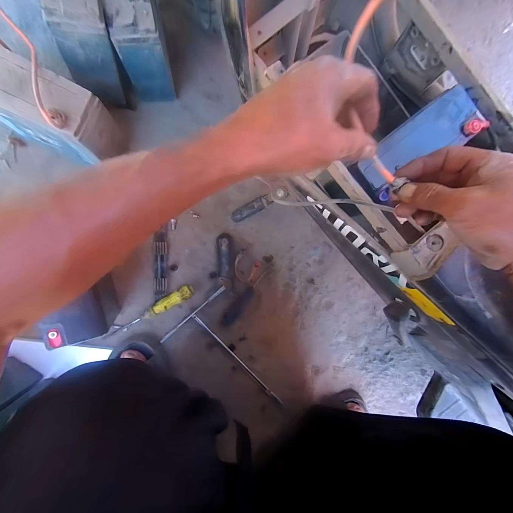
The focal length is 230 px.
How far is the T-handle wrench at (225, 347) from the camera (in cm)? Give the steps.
Edges: (159, 341), (281, 403)
True size parallel to the image plane: about 29.6 cm
Apparent size = sqrt((281 - 159)^2 + (403 - 341)^2) = 137 px
Depth = focal length * true size / apparent size = 230 * 29.6 / 137 = 49.7 cm
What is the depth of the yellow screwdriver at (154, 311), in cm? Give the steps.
Edges: (102, 339), (192, 287)
True size parallel to the image plane: about 21.4 cm
Apparent size = sqrt((192 - 102)^2 + (339 - 287)^2) = 104 px
Depth = focal length * true size / apparent size = 230 * 21.4 / 104 = 47.3 cm
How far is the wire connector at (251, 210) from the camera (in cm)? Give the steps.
Edges: (231, 219), (271, 197)
True size parallel to the image plane: about 10.0 cm
Apparent size = sqrt((271 - 231)^2 + (219 - 197)^2) = 46 px
Depth = focal length * true size / apparent size = 230 * 10.0 / 46 = 50.0 cm
